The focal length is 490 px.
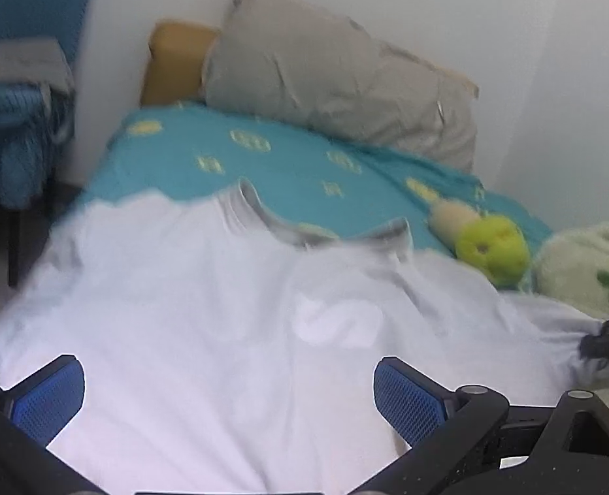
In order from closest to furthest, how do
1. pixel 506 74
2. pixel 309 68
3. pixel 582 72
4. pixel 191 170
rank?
pixel 191 170 → pixel 309 68 → pixel 582 72 → pixel 506 74

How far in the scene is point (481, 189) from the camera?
1167mm

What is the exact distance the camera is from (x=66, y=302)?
0.352m

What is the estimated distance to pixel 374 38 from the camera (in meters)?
1.152

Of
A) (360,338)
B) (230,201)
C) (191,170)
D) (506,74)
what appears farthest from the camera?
(506,74)

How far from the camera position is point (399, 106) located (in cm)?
109.7

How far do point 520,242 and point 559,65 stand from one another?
92.2 centimetres

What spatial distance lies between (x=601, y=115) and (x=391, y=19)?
2.097ft

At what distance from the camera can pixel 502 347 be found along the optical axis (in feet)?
1.556

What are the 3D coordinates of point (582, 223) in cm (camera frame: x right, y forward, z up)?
(75.4, 116.6, 6.5)

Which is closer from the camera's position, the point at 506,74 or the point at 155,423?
the point at 155,423

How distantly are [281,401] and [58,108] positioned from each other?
2.611ft

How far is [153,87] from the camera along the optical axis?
3.486 feet

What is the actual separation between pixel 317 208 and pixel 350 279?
0.239 m

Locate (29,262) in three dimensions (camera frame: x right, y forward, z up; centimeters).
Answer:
(-62.7, 100.1, -3.4)

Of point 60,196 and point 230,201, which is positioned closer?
point 230,201

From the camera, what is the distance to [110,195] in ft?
1.870

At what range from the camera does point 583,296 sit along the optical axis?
1.629ft

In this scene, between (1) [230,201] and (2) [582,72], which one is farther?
(2) [582,72]

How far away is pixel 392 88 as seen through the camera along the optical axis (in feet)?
3.593

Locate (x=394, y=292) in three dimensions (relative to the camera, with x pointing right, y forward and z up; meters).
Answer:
(0.092, 0.494, -0.045)

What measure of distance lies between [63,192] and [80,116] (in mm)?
234

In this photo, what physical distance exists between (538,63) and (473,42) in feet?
0.864
